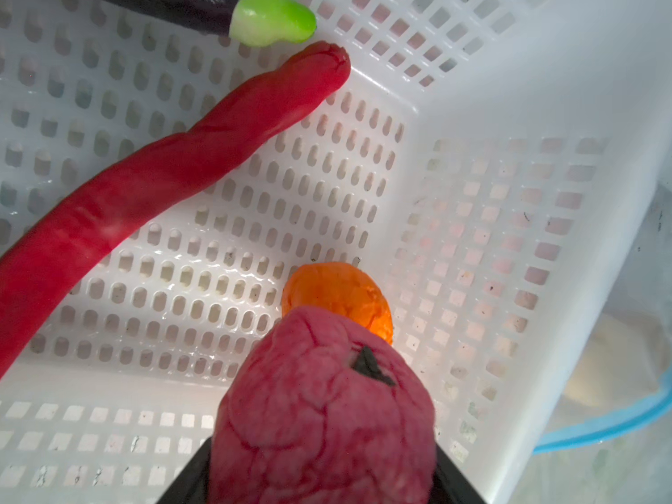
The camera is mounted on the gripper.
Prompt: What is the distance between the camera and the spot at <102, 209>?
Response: ~122 mm

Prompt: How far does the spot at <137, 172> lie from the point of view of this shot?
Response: ~125 mm

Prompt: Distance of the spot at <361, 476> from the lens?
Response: ~60 mm

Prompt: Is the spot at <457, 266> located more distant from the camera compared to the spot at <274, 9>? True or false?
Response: true

